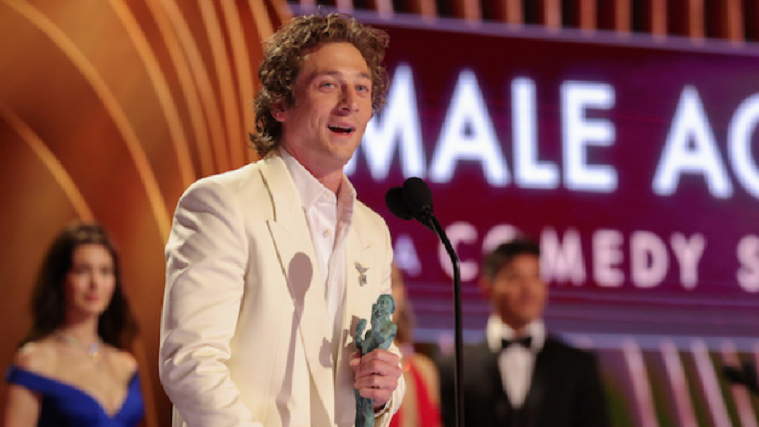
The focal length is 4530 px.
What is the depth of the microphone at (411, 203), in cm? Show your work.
Edge pixels: (386, 192), (432, 229)
True span parallel to the image plane ~ 8.6 cm
Span in the image = sqrt((432 - 386)**2 + (229 - 192)**2) = 59 px
Distance from the camera = focal length * true span / span in the image = 4530 * 8.6 / 59 = 660.3 cm
